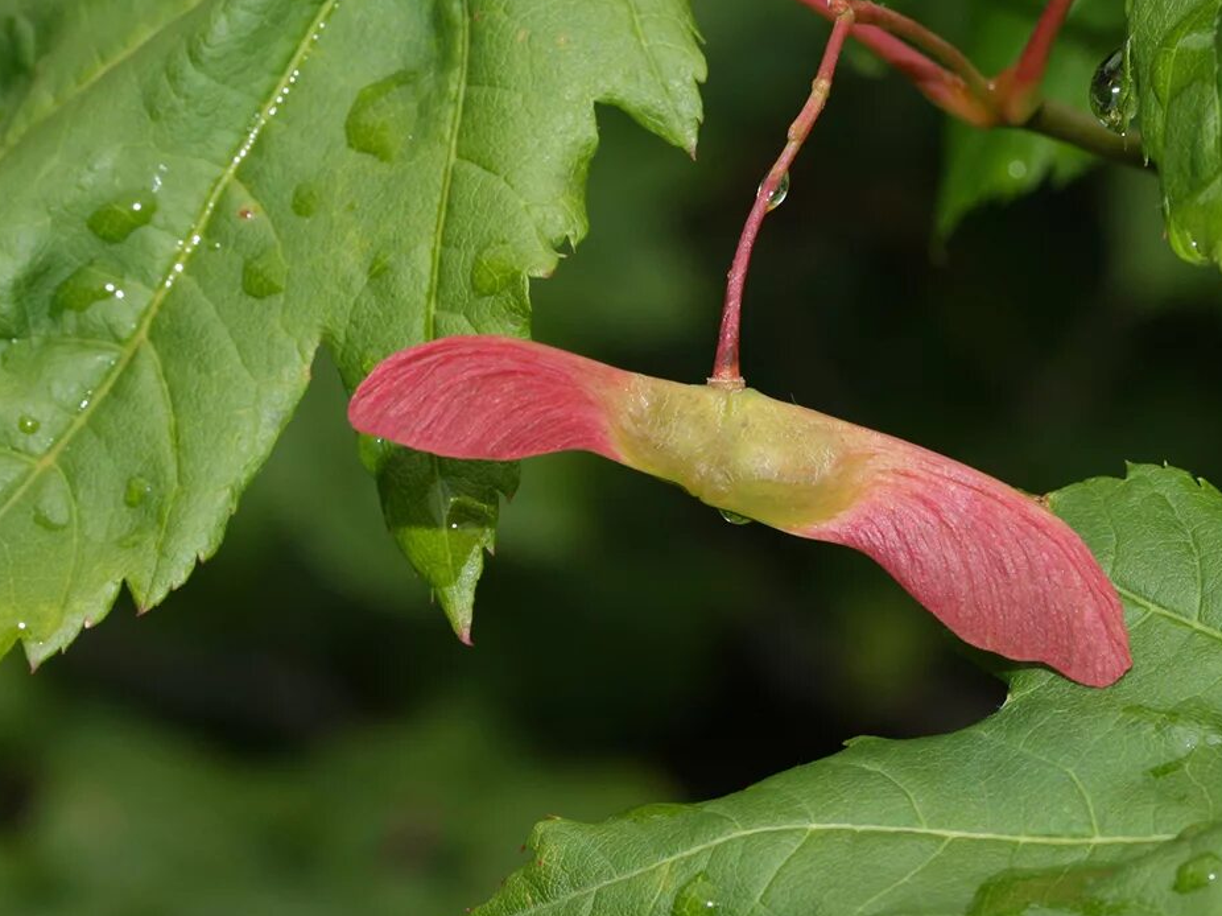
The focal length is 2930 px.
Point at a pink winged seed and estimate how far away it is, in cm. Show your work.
Position in the image: (886, 519)
Endpoints: (379, 364), (1119, 610)
Apparent size = √((1119 − 379)² + (610 − 364)²) = 780 px
Real size ≈ 4.0 cm
Depth = focal length × real size ÷ apparent size = 2930 × 4.0 ÷ 780 = 15.0 cm
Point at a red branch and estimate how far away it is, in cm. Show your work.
Position in the image: (772, 198)
Endpoints: (711, 384), (843, 0)
Apparent size = √((843 − 711)² + (384 − 0)²) = 406 px
Real size ≈ 2.1 cm
Depth = focal length × real size ÷ apparent size = 2930 × 2.1 ÷ 406 = 15.2 cm
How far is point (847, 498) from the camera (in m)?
0.150
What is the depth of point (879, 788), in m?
0.151
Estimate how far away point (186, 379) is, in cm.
16.3
